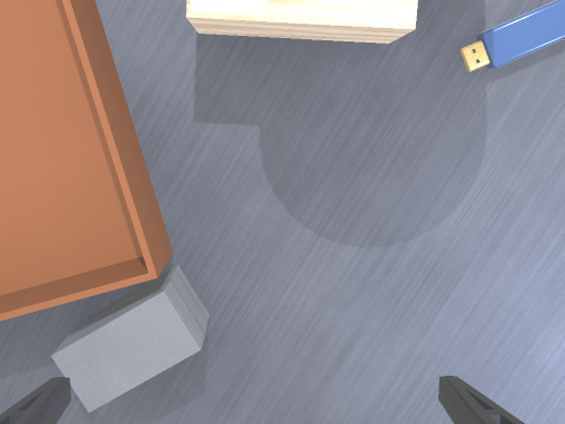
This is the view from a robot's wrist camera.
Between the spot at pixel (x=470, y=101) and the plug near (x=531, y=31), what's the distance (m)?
0.028 m.
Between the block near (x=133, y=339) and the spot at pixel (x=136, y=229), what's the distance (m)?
0.035 m.
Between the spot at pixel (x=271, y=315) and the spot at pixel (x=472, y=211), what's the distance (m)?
0.080 m.
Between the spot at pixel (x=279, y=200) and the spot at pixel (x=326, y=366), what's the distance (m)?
0.064 m.
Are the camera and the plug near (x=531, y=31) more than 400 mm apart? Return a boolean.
False
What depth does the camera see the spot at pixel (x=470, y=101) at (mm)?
193 mm.
